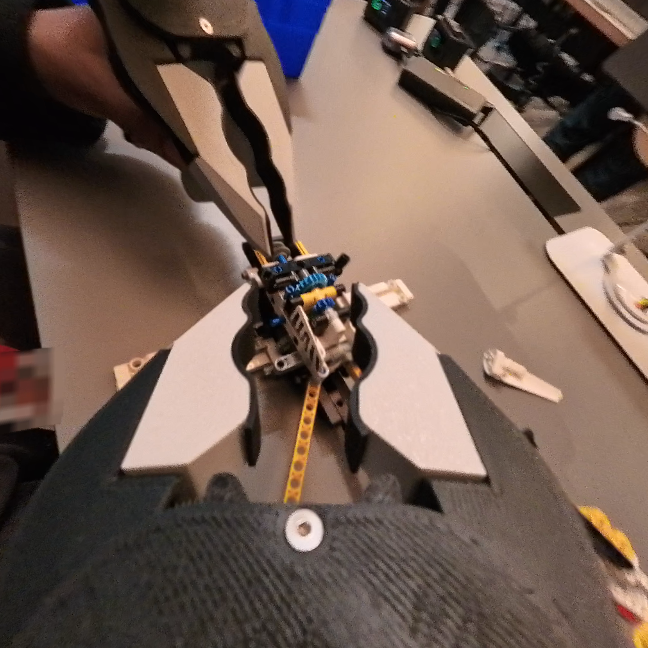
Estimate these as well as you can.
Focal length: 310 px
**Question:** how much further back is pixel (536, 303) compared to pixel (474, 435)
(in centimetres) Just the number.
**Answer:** 29.3

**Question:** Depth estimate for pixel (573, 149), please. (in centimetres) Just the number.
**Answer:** 130.6

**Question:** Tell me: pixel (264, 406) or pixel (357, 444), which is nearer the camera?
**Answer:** pixel (357, 444)

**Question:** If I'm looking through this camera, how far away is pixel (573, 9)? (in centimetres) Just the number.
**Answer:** 130.4

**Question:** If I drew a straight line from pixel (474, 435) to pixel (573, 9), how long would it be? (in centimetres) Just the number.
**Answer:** 204.6

